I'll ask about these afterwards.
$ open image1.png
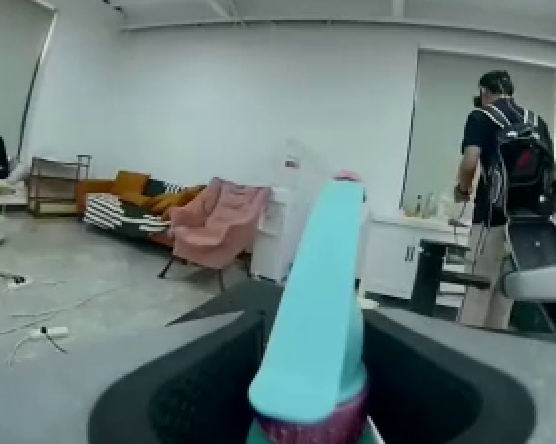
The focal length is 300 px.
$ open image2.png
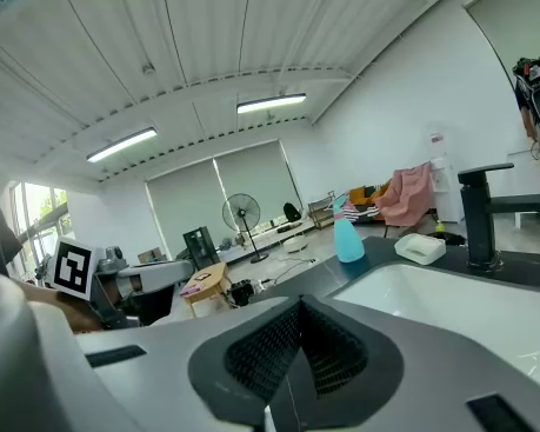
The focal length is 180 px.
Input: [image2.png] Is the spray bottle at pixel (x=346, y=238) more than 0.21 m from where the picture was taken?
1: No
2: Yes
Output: 2
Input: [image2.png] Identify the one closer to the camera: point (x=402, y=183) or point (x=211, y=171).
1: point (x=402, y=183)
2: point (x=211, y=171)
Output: 1
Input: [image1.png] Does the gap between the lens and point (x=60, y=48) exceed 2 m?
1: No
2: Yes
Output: 2
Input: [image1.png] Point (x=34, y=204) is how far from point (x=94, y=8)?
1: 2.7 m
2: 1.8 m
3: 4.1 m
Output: 1
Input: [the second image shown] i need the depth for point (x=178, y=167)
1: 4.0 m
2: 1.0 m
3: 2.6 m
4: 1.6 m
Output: 1
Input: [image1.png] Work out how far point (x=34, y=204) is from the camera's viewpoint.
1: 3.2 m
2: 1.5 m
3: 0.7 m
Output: 1
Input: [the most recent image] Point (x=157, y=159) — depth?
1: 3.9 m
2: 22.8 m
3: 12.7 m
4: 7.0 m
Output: 1
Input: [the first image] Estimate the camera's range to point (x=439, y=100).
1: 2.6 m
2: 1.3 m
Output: 1
